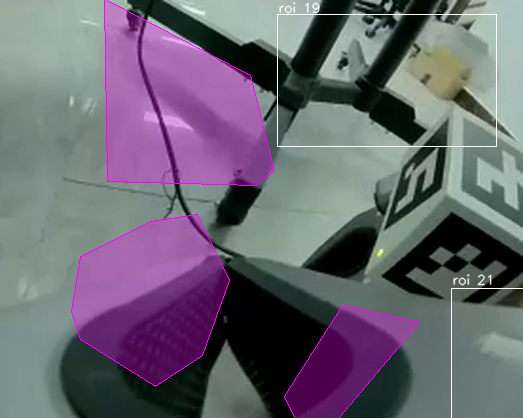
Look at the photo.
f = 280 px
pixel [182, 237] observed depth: 32.8cm
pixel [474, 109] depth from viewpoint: 131.4cm
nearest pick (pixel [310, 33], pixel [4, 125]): pixel [4, 125]
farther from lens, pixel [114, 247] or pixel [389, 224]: pixel [114, 247]
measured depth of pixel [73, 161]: 30.6cm
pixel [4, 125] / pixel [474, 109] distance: 185.0cm
